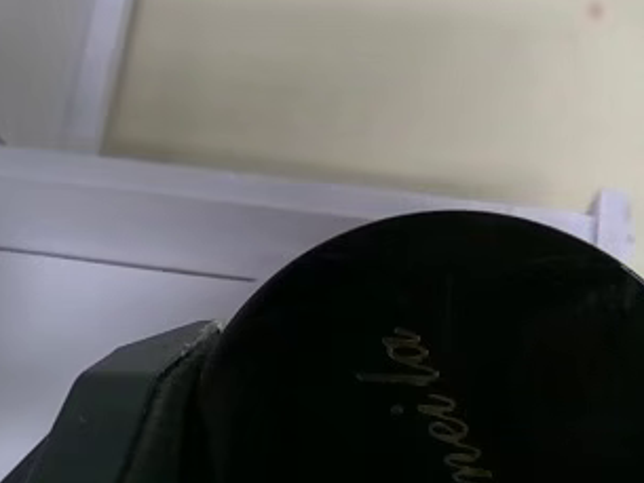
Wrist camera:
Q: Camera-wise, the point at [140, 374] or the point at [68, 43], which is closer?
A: point at [140, 374]
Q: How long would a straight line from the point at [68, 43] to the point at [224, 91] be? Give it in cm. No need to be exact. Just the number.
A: 4
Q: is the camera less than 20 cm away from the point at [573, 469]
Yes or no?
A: Yes.
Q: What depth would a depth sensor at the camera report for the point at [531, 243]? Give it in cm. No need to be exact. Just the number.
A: 8
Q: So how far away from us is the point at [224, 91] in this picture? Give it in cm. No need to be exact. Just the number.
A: 20
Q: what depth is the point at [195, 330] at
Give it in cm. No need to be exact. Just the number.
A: 9
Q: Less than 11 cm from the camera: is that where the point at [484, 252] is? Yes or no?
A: Yes.
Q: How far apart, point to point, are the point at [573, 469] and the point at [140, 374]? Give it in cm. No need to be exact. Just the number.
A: 4
